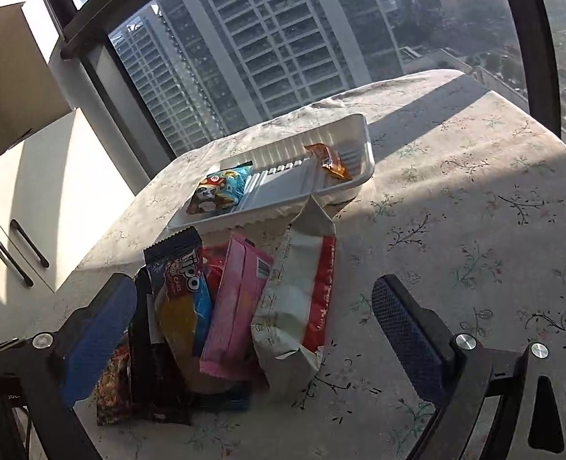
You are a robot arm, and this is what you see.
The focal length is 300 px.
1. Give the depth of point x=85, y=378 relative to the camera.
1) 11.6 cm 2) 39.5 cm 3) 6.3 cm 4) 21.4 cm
3
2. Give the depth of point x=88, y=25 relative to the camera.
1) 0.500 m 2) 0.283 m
1
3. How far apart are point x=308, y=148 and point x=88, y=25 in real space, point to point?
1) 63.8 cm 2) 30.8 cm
1
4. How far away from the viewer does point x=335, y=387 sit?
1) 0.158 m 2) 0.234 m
1
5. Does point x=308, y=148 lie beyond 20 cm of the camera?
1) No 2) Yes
2
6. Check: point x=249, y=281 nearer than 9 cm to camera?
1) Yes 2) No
2
